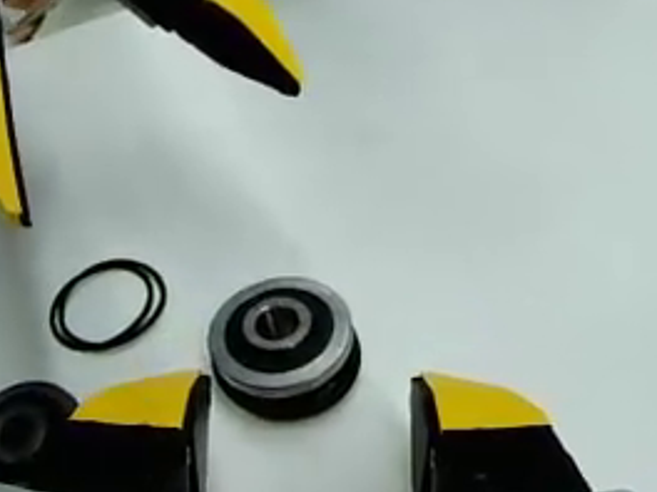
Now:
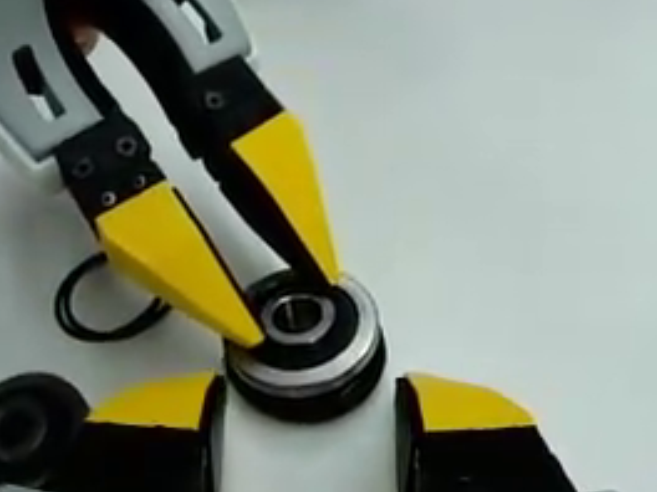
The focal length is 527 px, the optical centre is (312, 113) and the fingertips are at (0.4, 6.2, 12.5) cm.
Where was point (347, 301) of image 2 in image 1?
[322, 308]
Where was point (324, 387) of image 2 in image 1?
[304, 388]
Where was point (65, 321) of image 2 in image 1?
[60, 333]
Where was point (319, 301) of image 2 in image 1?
[297, 309]
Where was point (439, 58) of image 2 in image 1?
[418, 67]
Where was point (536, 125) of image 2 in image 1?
[511, 132]
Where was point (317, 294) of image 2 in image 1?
[294, 302]
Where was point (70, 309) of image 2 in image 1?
[65, 321]
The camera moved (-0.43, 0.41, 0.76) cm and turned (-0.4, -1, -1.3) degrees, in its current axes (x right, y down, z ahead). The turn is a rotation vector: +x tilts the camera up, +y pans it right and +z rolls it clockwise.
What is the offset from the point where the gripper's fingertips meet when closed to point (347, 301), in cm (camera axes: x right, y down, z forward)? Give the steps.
Same point in image 1: (322, 308)
Lens distortion: too large to triangulate
Depth ≈ 13.1 cm
Right of the camera ≈ 0.9 cm
Down from the camera ≈ 4.9 cm
Offset = (right, down, depth) - fingertips = (0.9, 4.9, 13.1) - (0.4, 6.2, 12.5) = (0.5, -1.3, 0.6) cm
Between the fingers? maybe
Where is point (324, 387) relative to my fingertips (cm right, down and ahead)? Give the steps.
Same point in image 1: (304, 388)
Lens distortion: too large to triangulate
Depth ≈ 11.5 cm
Right of the camera ≈ 0.3 cm
Down from the camera ≈ 6.6 cm
Offset = (right, down, depth) - fingertips = (0.3, 6.6, 11.5) - (0.4, 6.2, 12.5) = (-0.1, 0.4, -1.0) cm
Between the fingers? yes
